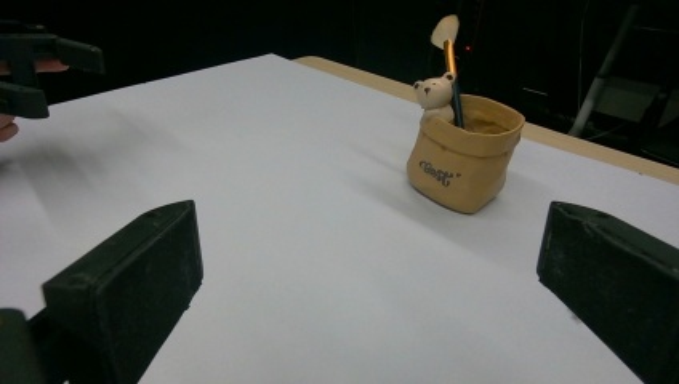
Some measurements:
Operator: Would you say the tan pouch is wider than 200 mm? (Y/N)
Robot: N
